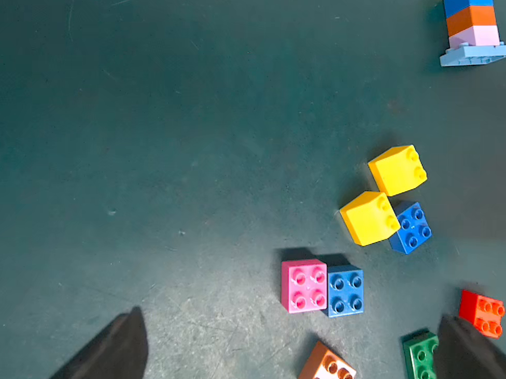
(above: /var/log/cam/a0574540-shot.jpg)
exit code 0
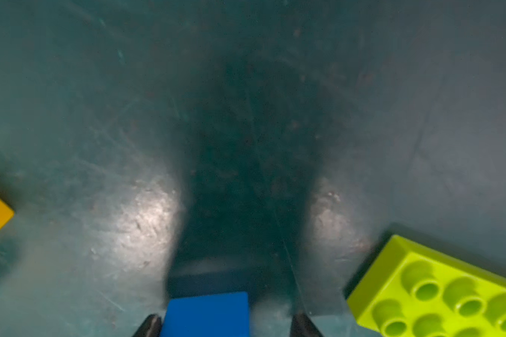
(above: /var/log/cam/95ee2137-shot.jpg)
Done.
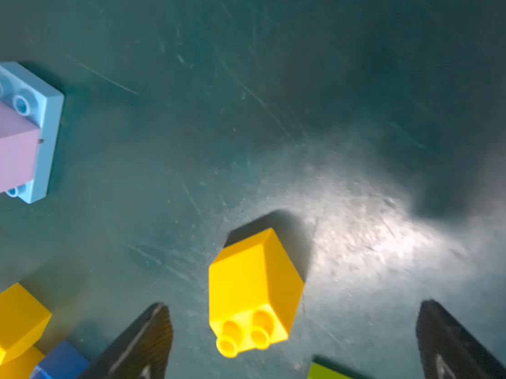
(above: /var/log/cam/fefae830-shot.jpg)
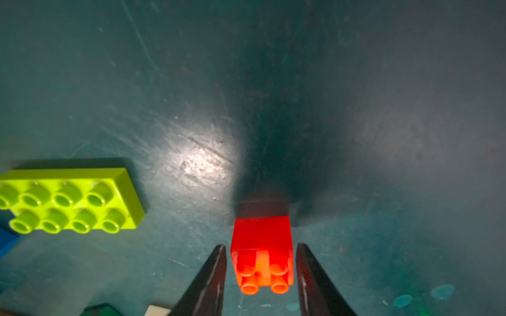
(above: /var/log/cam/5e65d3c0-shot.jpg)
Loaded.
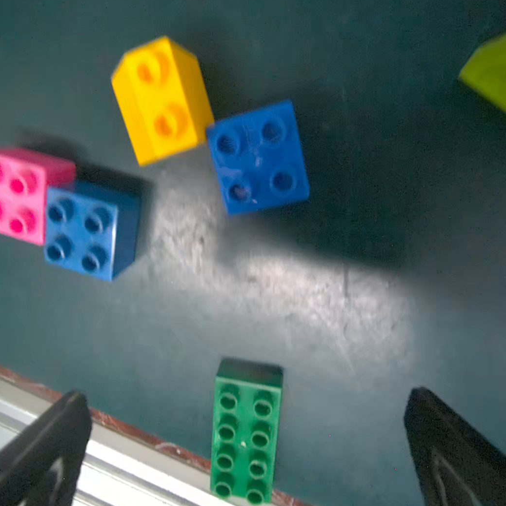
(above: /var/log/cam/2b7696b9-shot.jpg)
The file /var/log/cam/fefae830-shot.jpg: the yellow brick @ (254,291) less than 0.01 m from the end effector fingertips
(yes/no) No.
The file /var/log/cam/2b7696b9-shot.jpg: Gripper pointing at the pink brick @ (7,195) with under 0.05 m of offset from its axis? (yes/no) No.
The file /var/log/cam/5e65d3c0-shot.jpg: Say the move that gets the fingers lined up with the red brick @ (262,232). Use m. The lateral and vertical move bringing the gripper in line with the red brick @ (262,232) is 0.003 m to the right and 0.011 m up.
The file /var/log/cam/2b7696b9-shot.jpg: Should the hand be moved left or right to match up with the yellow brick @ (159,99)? Aligning the TCP with the yellow brick @ (159,99) requires a shift to the left.
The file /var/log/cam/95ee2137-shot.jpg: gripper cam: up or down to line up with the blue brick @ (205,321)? To face the blue brick @ (205,321) head-on, the arm should shift in its camera frame up.
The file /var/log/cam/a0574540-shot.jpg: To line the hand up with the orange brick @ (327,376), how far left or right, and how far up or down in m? The alignment correction needed for the orange brick @ (327,376) in the gripper's frame is 0.026 m to the right and 0.179 m down.
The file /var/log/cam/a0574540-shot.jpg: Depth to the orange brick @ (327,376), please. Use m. Measured from the camera, the orange brick @ (327,376) is 0.264 m away.
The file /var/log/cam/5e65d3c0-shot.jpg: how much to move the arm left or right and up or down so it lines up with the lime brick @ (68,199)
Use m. To aim the arm at the lime brick @ (68,199), jog it 0.089 m to the left and 0.033 m up.
